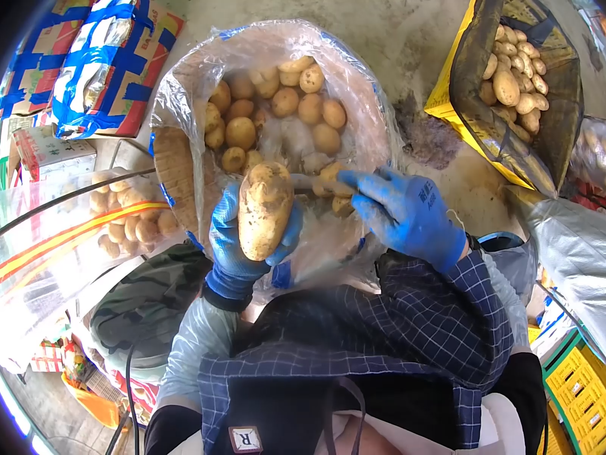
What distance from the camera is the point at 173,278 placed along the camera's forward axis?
0.38 metres

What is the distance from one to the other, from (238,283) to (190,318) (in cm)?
9.5

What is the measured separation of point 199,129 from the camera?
40.7cm

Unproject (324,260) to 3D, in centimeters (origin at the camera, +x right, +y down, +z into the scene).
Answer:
(3.5, 5.4, 37.8)

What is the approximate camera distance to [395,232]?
0.755ft

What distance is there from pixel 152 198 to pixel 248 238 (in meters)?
0.46

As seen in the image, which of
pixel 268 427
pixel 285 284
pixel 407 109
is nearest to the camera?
pixel 268 427

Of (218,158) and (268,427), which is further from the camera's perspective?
(218,158)

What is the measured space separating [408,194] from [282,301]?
1.165ft

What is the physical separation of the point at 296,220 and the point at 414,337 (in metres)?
0.17

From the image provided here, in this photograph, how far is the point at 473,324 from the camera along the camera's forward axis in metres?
0.17

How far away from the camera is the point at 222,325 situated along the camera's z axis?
28.3cm

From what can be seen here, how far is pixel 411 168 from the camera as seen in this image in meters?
0.56

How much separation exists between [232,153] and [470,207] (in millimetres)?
684

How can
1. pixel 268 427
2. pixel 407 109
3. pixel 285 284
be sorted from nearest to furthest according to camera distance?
1. pixel 268 427
2. pixel 285 284
3. pixel 407 109

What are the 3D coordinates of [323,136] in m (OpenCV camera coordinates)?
(0.046, -0.215, 0.522)

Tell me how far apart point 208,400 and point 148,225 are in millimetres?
521

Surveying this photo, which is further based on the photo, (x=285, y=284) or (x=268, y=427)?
(x=285, y=284)

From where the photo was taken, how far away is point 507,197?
53.1cm

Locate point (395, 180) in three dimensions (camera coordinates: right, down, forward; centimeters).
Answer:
(9.7, -5.0, 22.9)

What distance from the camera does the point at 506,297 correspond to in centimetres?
22.5

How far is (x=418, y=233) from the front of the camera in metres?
0.22

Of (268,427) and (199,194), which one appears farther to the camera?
(199,194)
